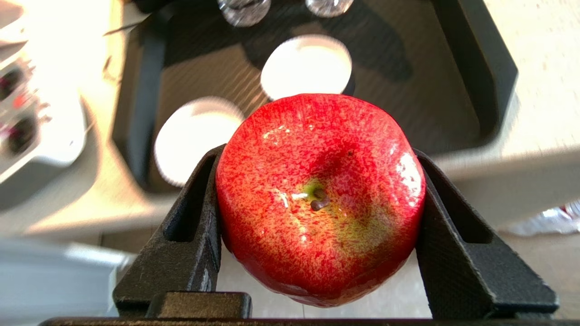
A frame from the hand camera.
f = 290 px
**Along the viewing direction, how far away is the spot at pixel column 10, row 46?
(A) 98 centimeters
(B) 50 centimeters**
B

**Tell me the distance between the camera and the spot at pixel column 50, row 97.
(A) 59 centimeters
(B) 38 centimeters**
B

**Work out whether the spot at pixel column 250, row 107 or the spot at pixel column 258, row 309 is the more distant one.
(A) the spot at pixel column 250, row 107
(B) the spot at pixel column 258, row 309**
B

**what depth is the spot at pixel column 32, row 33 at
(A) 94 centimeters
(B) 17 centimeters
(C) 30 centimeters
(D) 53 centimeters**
D

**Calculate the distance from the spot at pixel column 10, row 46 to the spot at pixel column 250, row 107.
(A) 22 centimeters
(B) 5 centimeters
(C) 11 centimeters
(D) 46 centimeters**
D

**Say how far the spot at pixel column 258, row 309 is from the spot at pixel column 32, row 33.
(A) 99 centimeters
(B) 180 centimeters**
A

